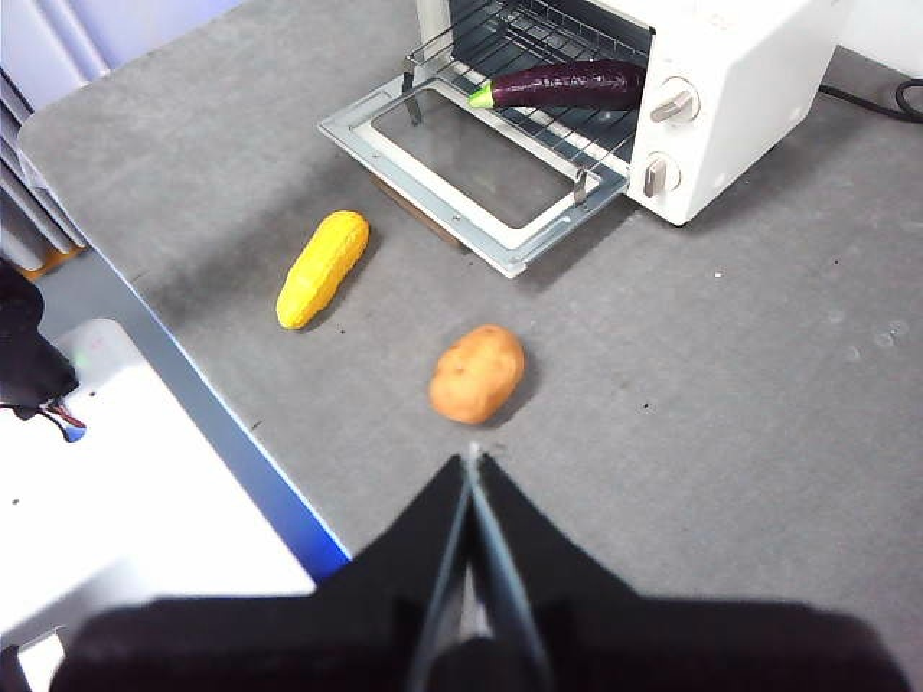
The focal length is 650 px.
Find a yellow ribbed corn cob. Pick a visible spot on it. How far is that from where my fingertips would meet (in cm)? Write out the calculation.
Where the fingertips would meet: pixel (472, 469), depth ≈ 13.4 cm
Yellow ribbed corn cob: pixel (338, 244), depth ≈ 60.0 cm
Ahead = object depth − fingertip depth = 60.0 − 13.4 = 46.6 cm
Right of the fingertips ≈ -12.4 cm
Down from the fingertips ≈ -11.8 cm
Straight-line distance = √(ahead² + right² + down²) = √(46.6² + (-12.4)² + (-11.8)²) = 49.6 cm
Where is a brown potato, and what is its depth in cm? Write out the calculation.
Location: (476, 375)
Edge pixels: (442, 414), (512, 333)
Size in the image = √((512 − 442)² + (414 − 333)²) = 107 px
Physical size ≈ 8.7 cm
Distance from the camera = focal length × physical size / size in the image = 650 × 8.7 / 107 = 52.9 cm
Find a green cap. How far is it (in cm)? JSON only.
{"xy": [482, 100], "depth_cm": 61.5}
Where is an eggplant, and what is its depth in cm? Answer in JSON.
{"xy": [610, 85], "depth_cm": 56.9}
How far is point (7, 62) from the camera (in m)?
1.247
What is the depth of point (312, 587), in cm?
47.9
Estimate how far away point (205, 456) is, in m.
0.537
